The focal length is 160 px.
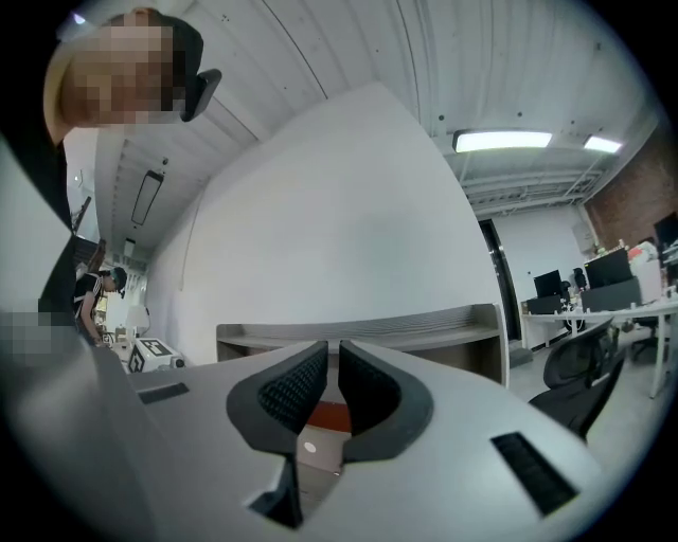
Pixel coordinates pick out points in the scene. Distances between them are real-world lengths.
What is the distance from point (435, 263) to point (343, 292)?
11.60 inches

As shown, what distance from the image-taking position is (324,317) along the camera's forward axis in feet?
1.654

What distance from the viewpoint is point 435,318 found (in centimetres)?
38.1

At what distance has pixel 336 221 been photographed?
0.579 m

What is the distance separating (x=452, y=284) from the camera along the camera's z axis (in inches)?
15.38

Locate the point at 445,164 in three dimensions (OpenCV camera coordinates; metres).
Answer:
(0.407, -0.391, 0.472)

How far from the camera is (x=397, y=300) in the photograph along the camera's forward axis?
440 millimetres

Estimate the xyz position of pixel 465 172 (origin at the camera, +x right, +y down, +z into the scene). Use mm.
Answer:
(1654, -1242, 1546)

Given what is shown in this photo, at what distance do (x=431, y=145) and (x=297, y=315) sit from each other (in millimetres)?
869

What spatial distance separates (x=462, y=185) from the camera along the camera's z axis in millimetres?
1802

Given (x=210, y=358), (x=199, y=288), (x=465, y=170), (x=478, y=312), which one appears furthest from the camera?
(x=465, y=170)

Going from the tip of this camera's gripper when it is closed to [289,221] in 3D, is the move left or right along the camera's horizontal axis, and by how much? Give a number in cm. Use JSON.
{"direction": "left", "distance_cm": 20.3}

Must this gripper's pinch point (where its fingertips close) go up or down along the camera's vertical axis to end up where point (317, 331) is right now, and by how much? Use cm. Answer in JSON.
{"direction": "down", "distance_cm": 15.5}

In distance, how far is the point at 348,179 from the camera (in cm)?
61.1

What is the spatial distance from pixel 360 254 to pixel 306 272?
20.5cm

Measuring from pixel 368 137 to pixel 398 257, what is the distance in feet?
2.076

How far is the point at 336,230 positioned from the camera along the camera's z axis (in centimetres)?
57.0

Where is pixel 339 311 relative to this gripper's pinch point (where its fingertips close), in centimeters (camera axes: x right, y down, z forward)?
(1.3, 8.6, 38.6)

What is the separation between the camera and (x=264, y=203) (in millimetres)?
777

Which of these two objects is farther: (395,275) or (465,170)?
(465,170)

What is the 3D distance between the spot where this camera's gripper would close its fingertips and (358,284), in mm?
394

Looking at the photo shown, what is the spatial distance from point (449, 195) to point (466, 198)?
5.9cm

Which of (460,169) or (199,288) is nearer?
(199,288)

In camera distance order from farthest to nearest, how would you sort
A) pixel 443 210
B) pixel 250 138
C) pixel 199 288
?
1. pixel 250 138
2. pixel 199 288
3. pixel 443 210

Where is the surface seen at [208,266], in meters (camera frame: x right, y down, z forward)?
(-0.834, -0.010, 0.861)

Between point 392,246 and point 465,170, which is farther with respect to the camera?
point 465,170

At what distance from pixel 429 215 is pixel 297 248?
1.608ft
